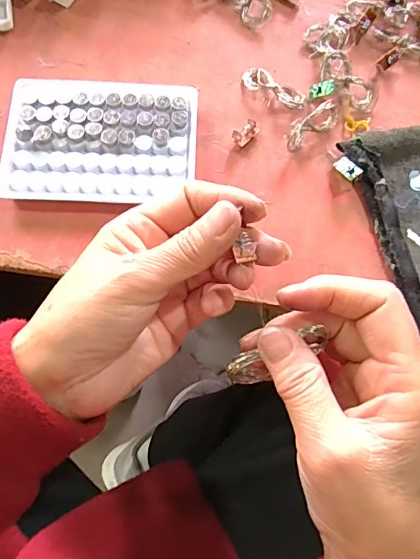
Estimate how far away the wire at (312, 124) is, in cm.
31.5
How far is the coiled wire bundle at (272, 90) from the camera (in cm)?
33.2
